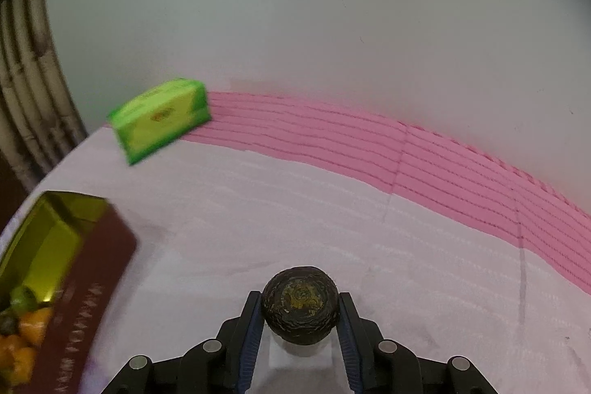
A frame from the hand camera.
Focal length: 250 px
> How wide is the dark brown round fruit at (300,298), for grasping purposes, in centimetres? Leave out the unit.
3.5
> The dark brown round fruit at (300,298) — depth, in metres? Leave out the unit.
0.109
